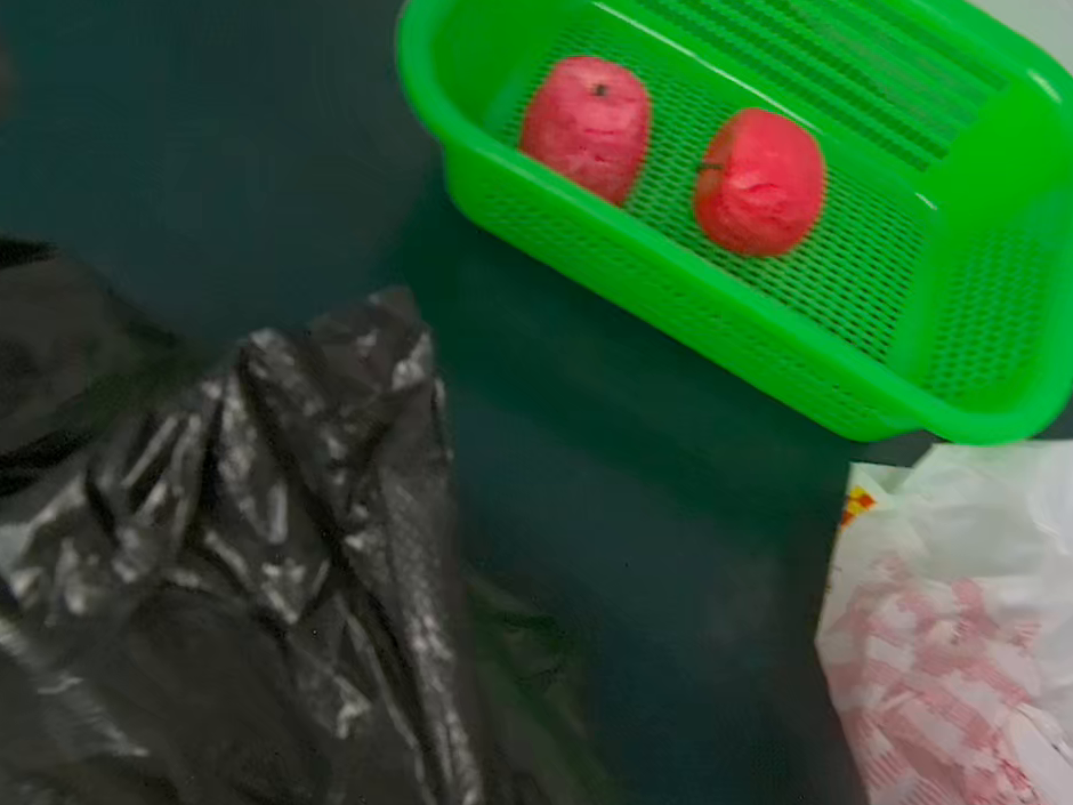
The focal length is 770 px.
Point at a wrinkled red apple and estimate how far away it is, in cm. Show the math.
Position in the image: (583, 133)
Endpoints: (538, 91), (646, 151)
Span in the image = √((646 − 538)² + (151 − 91)²) = 124 px
Actual span ≈ 6.8 cm
Depth = focal length × actual span / span in the image = 770 × 6.8 / 124 = 42.2 cm
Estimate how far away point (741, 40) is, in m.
0.51
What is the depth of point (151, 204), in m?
0.43
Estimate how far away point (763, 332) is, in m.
0.40
